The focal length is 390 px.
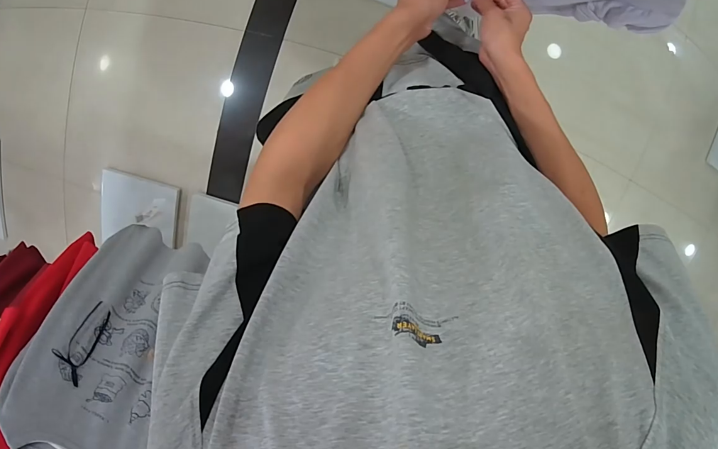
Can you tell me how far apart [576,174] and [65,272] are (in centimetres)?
93.1

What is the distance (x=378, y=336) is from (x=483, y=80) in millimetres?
362

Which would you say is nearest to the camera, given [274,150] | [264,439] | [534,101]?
[264,439]

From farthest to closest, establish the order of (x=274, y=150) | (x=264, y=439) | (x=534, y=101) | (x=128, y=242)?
(x=128, y=242)
(x=534, y=101)
(x=274, y=150)
(x=264, y=439)

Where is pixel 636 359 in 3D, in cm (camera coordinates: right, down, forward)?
(16.6, 8.1, 17.8)

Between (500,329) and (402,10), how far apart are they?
357mm

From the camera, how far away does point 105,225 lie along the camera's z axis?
4.842 feet

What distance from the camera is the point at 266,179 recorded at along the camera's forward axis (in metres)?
0.348

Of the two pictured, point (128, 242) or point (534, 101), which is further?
point (128, 242)

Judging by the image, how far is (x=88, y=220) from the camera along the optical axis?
5.136ft

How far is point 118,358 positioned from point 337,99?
585mm

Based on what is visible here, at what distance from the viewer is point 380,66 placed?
39.6cm

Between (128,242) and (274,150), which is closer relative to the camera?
(274,150)

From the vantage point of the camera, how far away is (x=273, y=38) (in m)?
1.244

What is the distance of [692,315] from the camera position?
0.203 m

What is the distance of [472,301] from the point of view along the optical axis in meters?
0.225

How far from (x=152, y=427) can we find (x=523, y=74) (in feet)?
1.633

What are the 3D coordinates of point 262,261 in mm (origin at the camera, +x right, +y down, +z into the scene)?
(-73, 28, 286)

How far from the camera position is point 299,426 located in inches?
7.15

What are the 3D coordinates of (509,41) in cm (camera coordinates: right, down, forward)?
(17.8, -22.8, 41.0)

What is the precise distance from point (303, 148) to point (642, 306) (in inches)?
12.50

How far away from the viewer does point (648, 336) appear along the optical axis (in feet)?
0.622
